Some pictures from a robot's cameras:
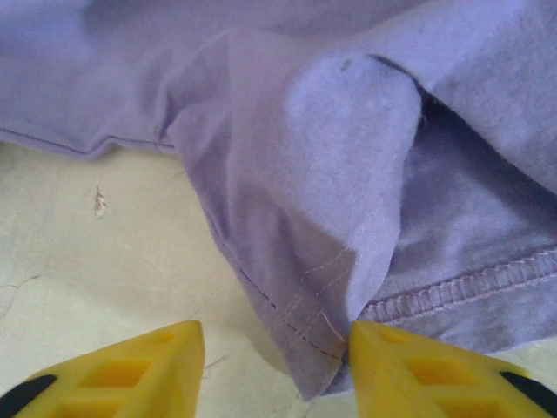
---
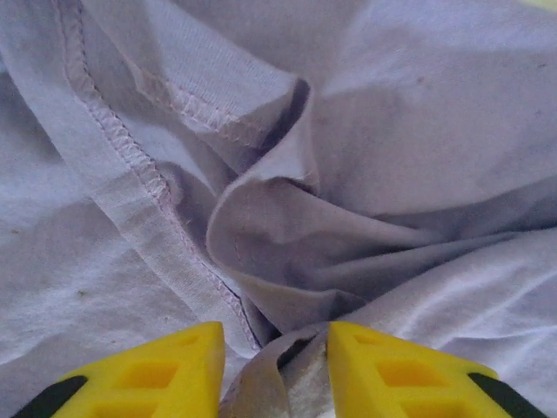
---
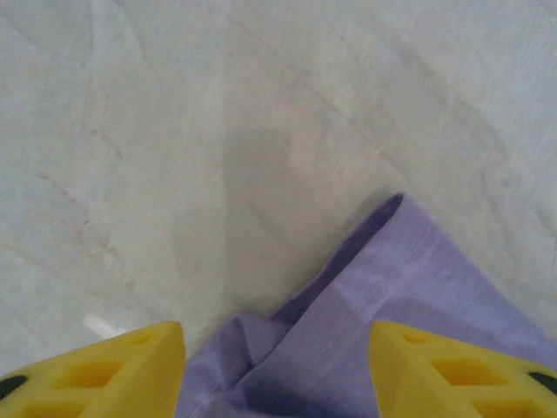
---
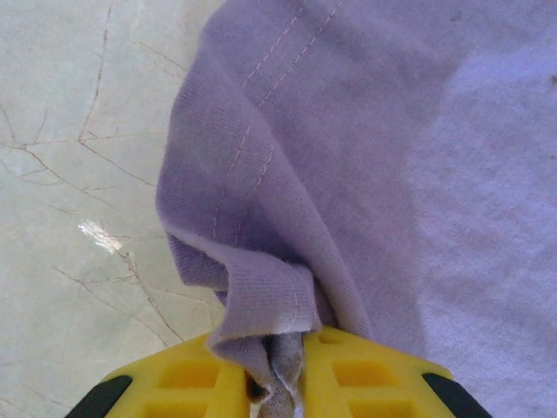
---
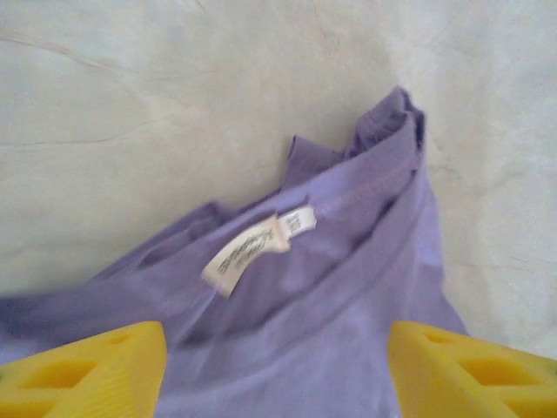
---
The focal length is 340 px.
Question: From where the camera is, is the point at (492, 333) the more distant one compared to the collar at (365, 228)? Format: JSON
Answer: {"answer": true}

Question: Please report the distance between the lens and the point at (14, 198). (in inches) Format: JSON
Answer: {"answer_in": 5.7}

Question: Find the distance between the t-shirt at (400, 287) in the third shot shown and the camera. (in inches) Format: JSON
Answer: {"answer_in": 5.4}

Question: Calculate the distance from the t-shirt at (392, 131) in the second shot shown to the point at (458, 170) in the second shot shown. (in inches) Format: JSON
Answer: {"answer_in": 1.2}

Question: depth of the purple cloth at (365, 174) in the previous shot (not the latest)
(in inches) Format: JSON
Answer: {"answer_in": 3.7}

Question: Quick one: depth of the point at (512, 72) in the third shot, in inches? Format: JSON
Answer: {"answer_in": 5.1}

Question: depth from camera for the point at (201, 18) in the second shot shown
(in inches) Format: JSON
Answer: {"answer_in": 4.0}

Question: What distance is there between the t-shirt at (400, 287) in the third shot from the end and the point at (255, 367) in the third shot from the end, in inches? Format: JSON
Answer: {"answer_in": 2.6}

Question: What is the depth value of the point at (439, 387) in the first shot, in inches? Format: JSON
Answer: {"answer_in": 2.3}

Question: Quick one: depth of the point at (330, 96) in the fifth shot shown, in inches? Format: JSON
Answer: {"answer_in": 7.1}

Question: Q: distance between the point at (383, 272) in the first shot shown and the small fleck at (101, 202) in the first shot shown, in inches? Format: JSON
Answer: {"answer_in": 4.0}

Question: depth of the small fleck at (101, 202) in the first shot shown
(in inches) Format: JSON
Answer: {"answer_in": 5.0}

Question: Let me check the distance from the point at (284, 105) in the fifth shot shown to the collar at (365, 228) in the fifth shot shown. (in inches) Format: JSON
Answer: {"answer_in": 3.0}

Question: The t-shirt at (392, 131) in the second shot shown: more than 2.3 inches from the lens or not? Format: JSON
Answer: {"answer": true}

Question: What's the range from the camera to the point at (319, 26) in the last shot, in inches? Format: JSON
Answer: {"answer_in": 7.0}

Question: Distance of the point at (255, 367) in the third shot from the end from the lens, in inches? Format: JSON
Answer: {"answer_in": 5.2}

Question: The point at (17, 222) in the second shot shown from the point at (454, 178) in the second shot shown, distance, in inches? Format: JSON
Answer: {"answer_in": 5.9}

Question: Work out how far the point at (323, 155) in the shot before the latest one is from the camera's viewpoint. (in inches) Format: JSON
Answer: {"answer_in": 3.6}

